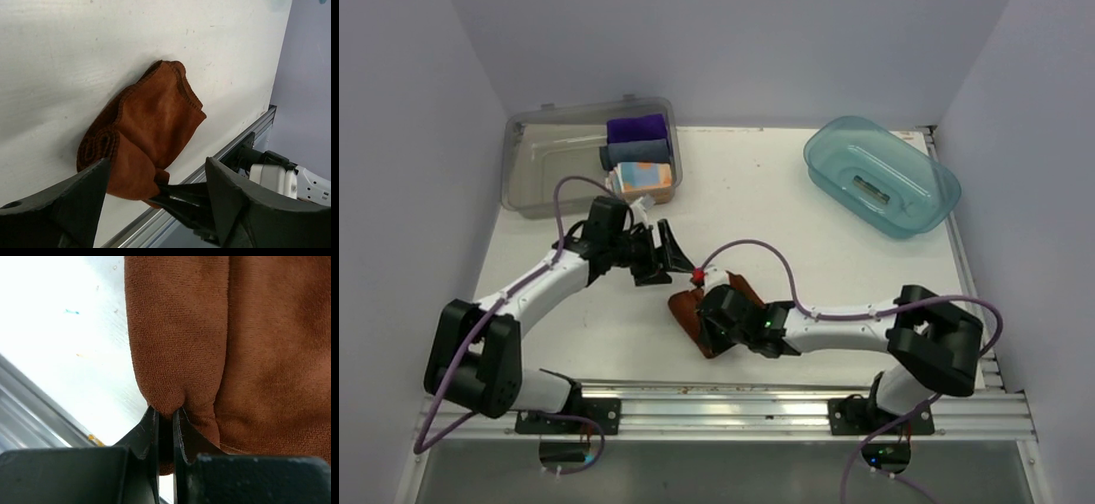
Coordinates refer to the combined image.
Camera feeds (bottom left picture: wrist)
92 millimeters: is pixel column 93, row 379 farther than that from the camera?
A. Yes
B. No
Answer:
A
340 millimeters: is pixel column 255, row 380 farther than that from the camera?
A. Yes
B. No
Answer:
B
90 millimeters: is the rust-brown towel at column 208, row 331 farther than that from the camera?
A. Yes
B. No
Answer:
A
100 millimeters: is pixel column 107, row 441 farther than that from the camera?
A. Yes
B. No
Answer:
A
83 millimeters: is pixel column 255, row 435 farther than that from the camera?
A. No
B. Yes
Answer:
B
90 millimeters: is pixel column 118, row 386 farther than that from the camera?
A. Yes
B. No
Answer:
A
